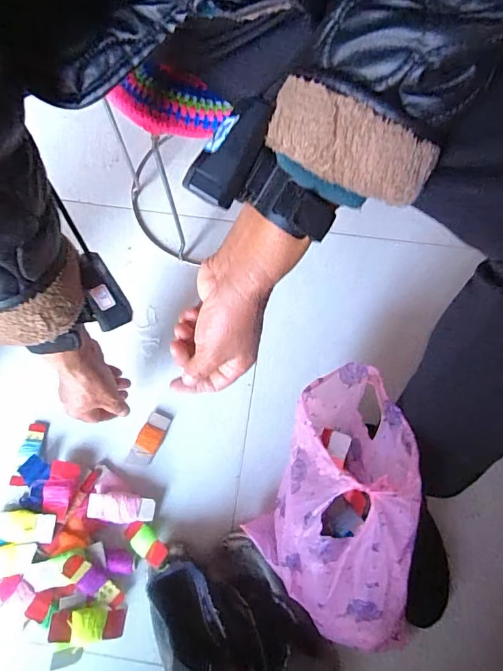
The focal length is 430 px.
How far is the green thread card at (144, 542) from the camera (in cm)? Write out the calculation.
Edge pixels: (129, 524), (162, 564)
Physical span ≈ 6.3 cm
Span in pixels = √((162 − 129)² + (564 − 524)²) = 52 px
Distance = focal length × physical span ÷ span in pixels = 430 × 6.3 ÷ 52 = 52.1 cm
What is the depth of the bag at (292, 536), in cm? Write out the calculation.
Edge pixels: (368, 365), (328, 640)
Physical span ≈ 27.2 cm
Span in pixels = √((368 − 328)² + (640 − 365)²) = 278 px
Distance = focal length × physical span ÷ span in pixels = 430 × 27.2 ÷ 278 = 42.1 cm
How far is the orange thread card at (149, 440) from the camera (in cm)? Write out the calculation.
Edge pixels: (163, 411), (136, 465)
Physical span ≈ 8.1 cm
Span in pixels = √((163 − 136)² + (465 − 411)²) = 60 px
Distance = focal length × physical span ÷ span in pixels = 430 × 8.1 ÷ 60 = 58.0 cm
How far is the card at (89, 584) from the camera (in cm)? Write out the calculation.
Edge pixels: (63, 562), (124, 601)
Physical span ≈ 8.3 cm
Span in pixels = √((124 − 63)² + (601 − 562)²) = 72 px
Distance = focal length × physical span ÷ span in pixels = 430 × 8.3 ÷ 72 = 49.6 cm
